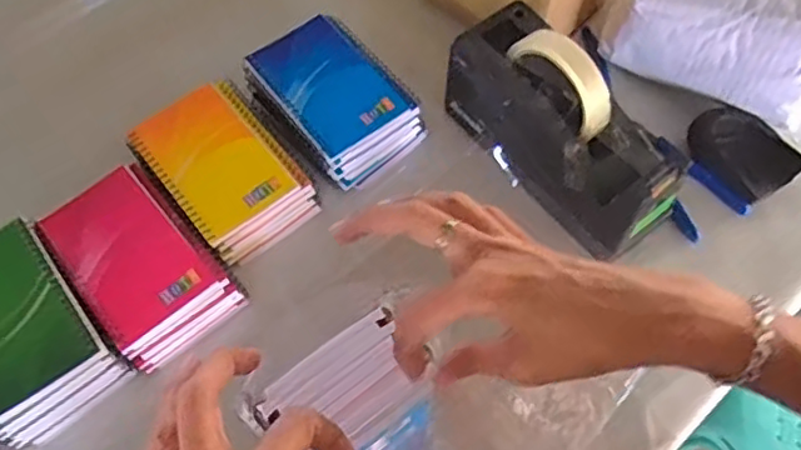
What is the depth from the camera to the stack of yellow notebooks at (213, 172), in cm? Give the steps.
Edge pixels: (170, 104), (280, 240)
Real span across the view ≈ 14.0 cm
Span in the image = √((280 − 170)² + (240 − 104)²) = 175 px
Focal length ≈ 720 px
Distance = focal length × real span ÷ span in the image = 720 × 14.0 ÷ 175 = 57.6 cm
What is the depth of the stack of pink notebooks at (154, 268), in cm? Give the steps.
Edge pixels: (75, 196), (195, 340)
Real span across the view ≈ 14.4 cm
Span in the image = √((195 − 75)² + (340 − 196)²) = 187 px
Distance = focal length × real span ÷ span in the image = 720 × 14.4 ÷ 187 = 55.4 cm
